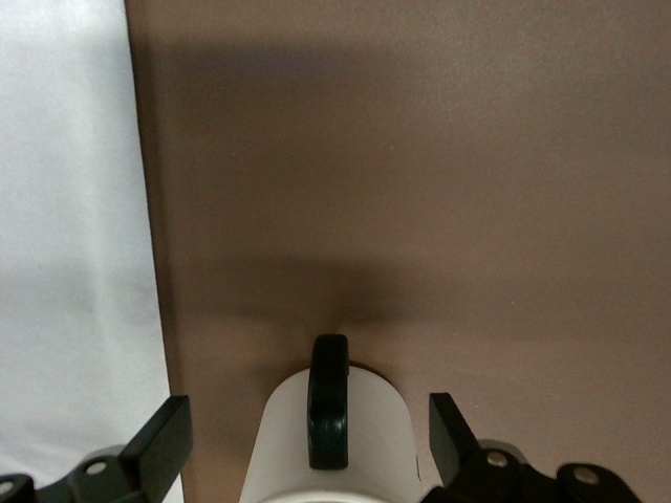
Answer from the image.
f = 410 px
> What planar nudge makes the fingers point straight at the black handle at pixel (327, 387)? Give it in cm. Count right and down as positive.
(0.6, -0.2)
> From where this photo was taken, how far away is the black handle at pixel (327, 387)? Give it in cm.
17.3
